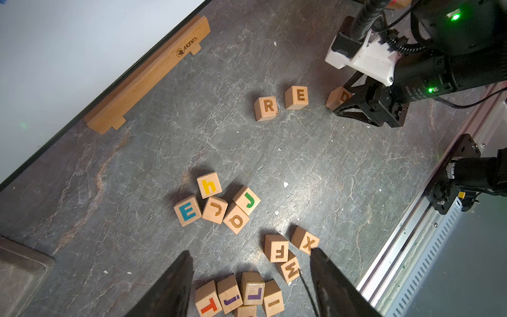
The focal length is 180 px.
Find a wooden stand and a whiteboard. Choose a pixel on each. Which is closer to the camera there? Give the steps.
Wooden stand: pixel (104, 117), depth ≈ 20.3 cm
Whiteboard: pixel (71, 44), depth ≈ 16.4 cm
Compare the depths: 16.4 < 20.3
Answer: whiteboard
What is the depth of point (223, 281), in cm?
27.5
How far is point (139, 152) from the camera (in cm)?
26.1
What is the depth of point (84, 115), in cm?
20.6
